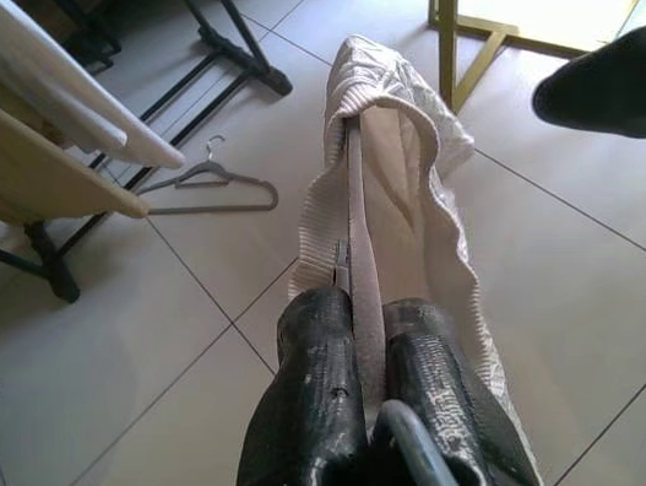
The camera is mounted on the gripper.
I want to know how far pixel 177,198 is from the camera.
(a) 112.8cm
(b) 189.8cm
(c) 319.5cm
a

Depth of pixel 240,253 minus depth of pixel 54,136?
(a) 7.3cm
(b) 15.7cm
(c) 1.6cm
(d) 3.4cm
b

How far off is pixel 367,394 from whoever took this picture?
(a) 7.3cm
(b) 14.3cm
a

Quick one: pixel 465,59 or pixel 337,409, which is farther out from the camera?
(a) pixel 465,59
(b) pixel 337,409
a

